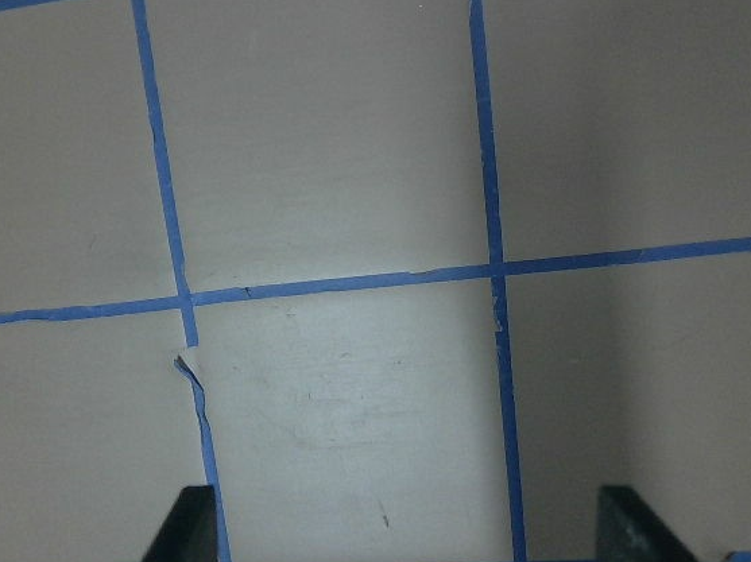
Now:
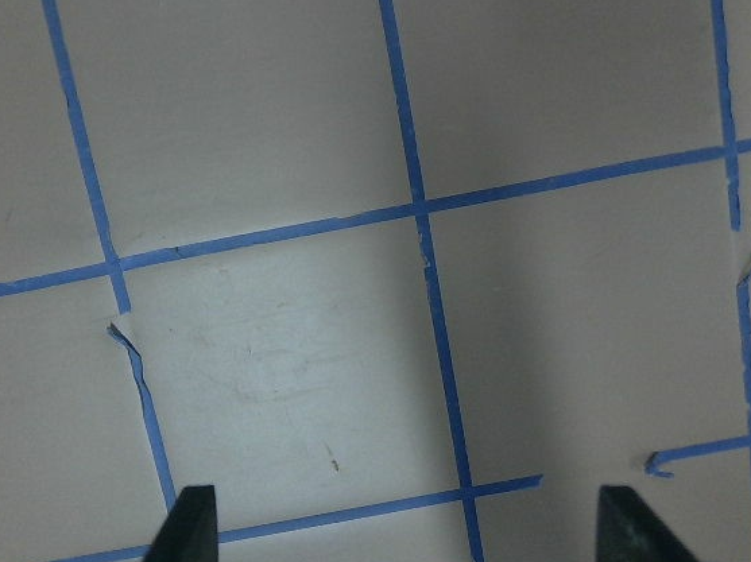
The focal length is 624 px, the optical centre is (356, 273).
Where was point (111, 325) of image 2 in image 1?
[178, 357]
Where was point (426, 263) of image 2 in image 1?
[498, 327]
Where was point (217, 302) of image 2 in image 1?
[282, 345]
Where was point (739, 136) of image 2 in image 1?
out of view
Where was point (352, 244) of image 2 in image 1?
[422, 300]
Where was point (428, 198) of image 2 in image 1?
[506, 260]
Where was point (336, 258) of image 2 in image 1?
[405, 313]
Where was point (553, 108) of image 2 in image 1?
[652, 176]
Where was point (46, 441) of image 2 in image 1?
[108, 461]
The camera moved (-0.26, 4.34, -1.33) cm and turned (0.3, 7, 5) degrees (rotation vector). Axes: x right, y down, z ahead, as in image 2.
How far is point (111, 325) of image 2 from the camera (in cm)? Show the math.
Same point in image 1: (178, 357)
Lens distortion: small
Without the rotation = (178, 357) rotated by (-0.3, -7, -5) degrees = (101, 383)
Disparity in y = 383 − 325 = 58 px
Pixels from centre = 383 − 273 = 110 px
Depth = (focal length × move down − pixels from centre × move ahead) / disparity = (624 × 4.34 − 110 × (-1.33)) / 58 = (2708.16 − (-146.3)) / 58 = 2854.46 / 58 = 49.2 cm
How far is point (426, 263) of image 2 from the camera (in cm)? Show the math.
Same point in image 1: (498, 327)
Lens distortion: small
Without the rotation = (498, 327) rotated by (-0.3, -7, -5) degrees = (424, 320)
Disparity in y = 320 − 263 = 57 px
Pixels from centre = 320 − 273 = 47 px
Depth = (focal length × move down − pixels from centre × move ahead) / disparity = (624 × 4.34 − 47 × (-1.33)) / 57 = (2708.16 − (-62.51)) / 57 = 2770.67 / 57 = 48.6 cm
